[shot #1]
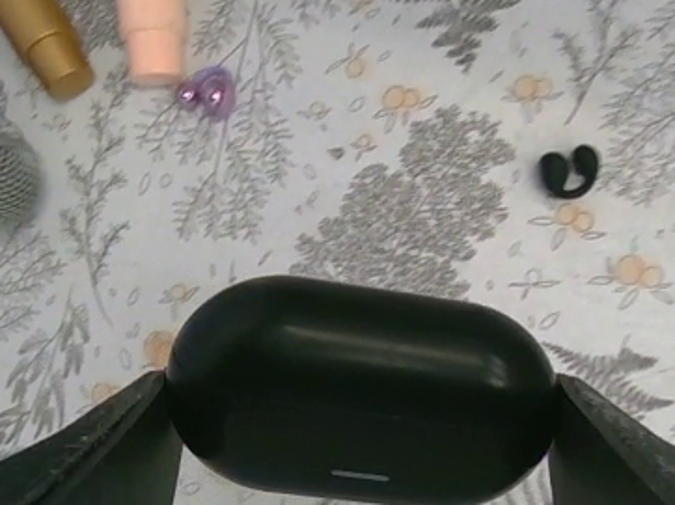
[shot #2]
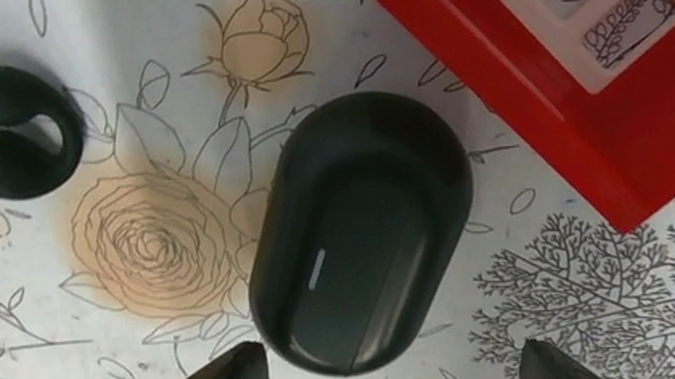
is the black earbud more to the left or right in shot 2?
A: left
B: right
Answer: A: left
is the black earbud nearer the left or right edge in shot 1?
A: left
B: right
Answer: B: right
